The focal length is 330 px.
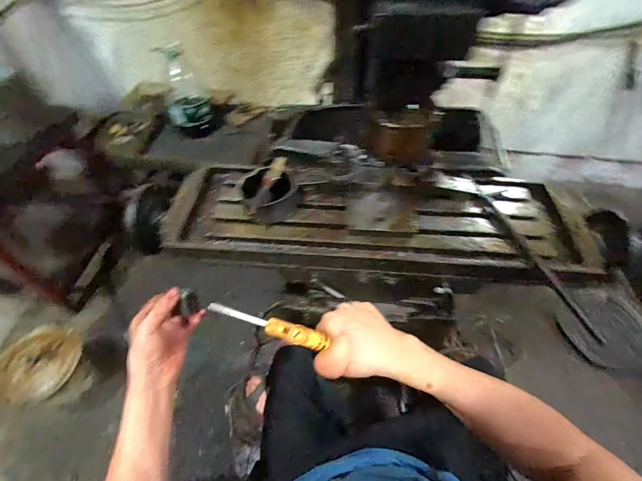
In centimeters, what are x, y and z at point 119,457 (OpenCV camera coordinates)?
(-20.9, 22.5, 33.7)

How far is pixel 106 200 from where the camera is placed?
1594 mm

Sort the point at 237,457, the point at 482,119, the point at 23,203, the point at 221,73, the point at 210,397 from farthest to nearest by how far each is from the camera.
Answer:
the point at 221,73, the point at 23,203, the point at 210,397, the point at 237,457, the point at 482,119

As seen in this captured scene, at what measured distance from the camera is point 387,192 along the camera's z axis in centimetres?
64.2

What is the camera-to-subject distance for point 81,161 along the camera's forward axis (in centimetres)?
153.1

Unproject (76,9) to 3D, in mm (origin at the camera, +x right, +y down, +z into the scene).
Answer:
(-1148, -1085, 1525)

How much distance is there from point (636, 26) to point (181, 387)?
7.338 ft

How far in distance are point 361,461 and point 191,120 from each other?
1.458 m

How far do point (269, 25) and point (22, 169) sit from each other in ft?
4.179

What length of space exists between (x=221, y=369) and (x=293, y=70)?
147.2cm

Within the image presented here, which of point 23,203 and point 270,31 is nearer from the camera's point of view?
point 23,203

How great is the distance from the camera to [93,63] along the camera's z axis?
1.694m

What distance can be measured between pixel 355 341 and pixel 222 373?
1.061m

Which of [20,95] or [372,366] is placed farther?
[20,95]

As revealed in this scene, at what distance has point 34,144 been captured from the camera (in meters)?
1.378

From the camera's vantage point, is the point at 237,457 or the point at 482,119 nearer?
the point at 482,119

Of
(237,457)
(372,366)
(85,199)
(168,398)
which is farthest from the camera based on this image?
(85,199)

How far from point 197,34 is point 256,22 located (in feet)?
1.040

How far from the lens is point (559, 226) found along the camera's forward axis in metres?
0.671

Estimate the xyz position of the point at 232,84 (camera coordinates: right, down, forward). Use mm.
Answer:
(-487, -859, 1790)

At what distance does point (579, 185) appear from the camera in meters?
1.900

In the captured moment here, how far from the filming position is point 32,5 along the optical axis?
4.700 ft

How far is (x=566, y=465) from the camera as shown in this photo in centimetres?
30.2
